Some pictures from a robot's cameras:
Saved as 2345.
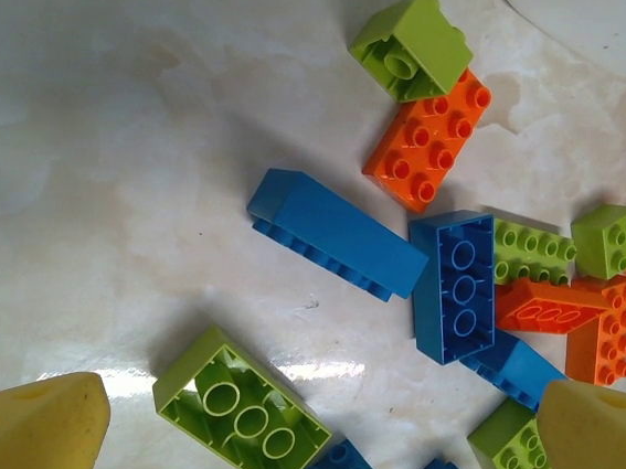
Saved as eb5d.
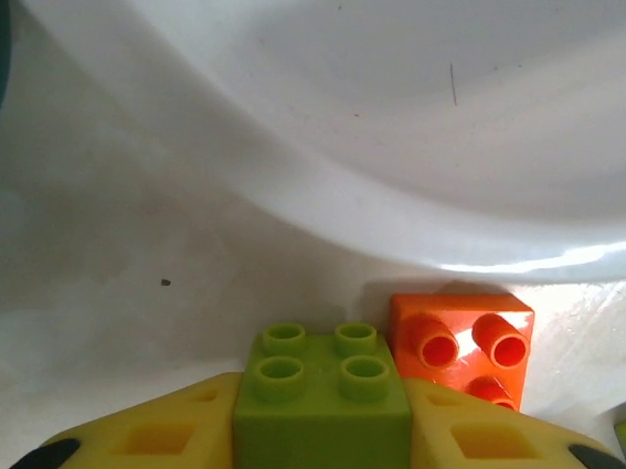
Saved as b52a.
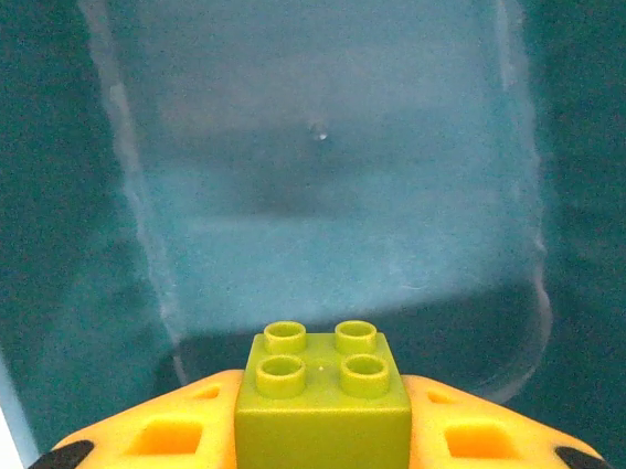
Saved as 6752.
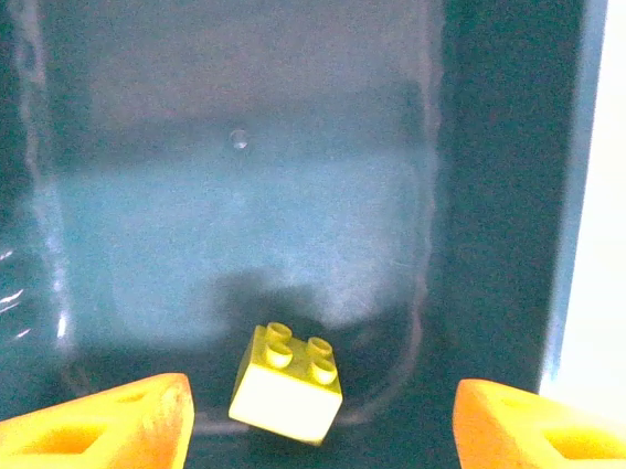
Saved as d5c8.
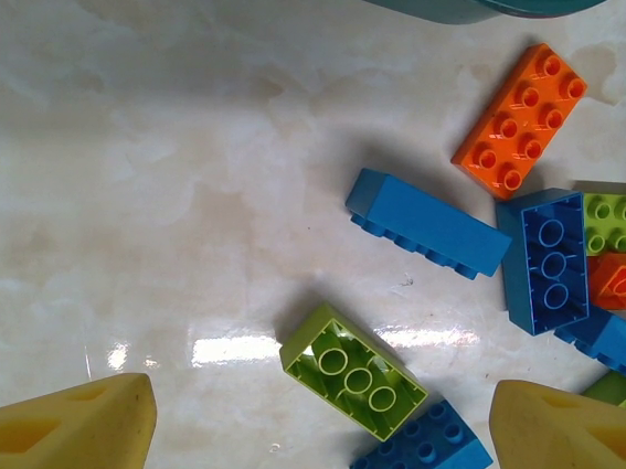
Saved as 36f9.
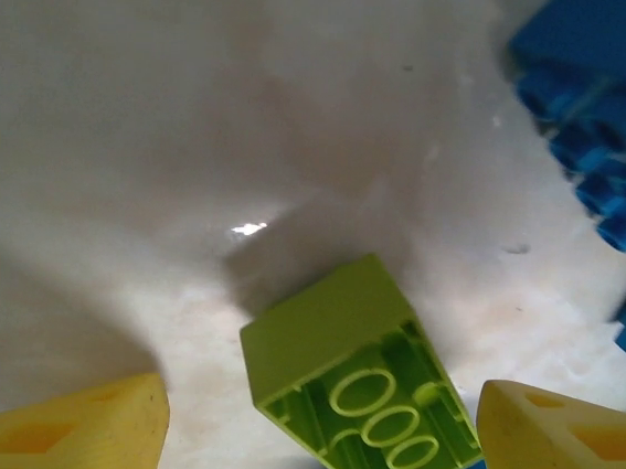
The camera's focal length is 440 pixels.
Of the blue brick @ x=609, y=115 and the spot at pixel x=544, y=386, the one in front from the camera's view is the blue brick @ x=609, y=115.
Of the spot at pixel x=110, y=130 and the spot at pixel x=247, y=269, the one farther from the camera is the spot at pixel x=247, y=269.
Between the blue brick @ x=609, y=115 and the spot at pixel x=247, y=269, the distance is 65 millimetres.
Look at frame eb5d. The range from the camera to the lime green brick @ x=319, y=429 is 74 millimetres.
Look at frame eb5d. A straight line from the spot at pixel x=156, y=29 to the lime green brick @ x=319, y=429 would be 81 millimetres long.
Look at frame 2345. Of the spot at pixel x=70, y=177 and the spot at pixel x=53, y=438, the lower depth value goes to the spot at pixel x=53, y=438.
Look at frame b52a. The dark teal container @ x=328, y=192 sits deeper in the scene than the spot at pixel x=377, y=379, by 74 millimetres.
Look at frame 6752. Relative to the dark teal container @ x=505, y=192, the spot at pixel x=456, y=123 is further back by 29 millimetres.
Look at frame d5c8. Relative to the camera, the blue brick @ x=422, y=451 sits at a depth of 208 millimetres.
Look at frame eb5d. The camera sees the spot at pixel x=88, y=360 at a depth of 104 millimetres.
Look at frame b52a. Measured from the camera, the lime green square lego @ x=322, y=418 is 72 millimetres away.
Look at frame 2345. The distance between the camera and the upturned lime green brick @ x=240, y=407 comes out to 157 millimetres.
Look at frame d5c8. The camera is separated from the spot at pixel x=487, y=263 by 180 millimetres.
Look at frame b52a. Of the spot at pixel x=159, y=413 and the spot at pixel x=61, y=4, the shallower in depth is the spot at pixel x=159, y=413.
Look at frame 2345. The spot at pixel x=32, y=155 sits 136 millimetres from the camera.
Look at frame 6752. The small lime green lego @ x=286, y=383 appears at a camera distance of 136 millimetres.
